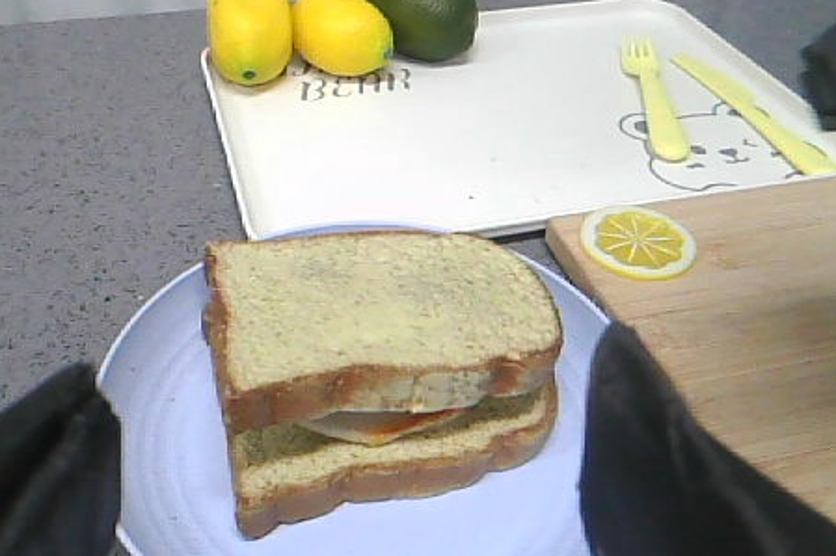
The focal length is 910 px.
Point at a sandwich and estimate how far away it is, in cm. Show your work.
Position in the image: (382, 357)
Endpoints: (218, 392), (563, 333)
Size in the image = sqrt((563 - 218)**2 + (392 - 333)**2) = 350 px
Real size ~ 13.7 cm
Distance = focal length * real size / size in the image = 910 * 13.7 / 350 = 35.6 cm
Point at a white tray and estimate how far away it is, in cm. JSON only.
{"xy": [503, 138], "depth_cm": 58.1}
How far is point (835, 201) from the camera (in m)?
0.503
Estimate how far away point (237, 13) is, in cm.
59.7
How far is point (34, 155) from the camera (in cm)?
55.9
